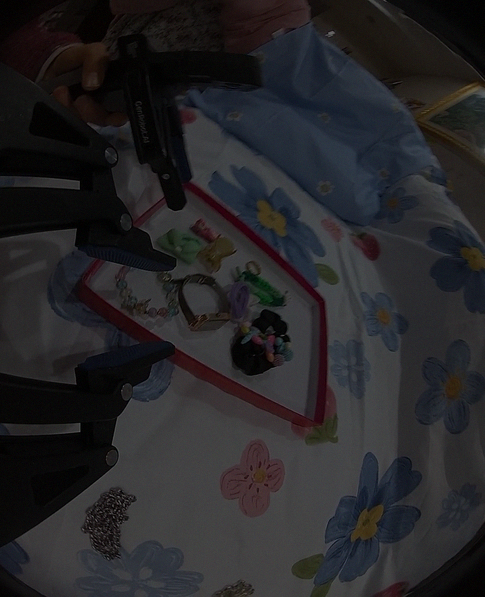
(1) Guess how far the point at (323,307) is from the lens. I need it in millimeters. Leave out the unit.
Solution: 361
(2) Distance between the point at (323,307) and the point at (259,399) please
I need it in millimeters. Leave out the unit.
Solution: 224
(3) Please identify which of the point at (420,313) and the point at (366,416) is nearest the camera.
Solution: point at (366,416)
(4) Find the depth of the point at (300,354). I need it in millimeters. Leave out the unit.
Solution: 303
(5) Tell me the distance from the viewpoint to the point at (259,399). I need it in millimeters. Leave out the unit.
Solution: 197
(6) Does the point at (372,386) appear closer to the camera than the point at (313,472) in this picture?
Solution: no
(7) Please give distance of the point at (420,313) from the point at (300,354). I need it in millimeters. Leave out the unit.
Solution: 335
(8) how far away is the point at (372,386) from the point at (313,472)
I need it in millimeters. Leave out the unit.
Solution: 214
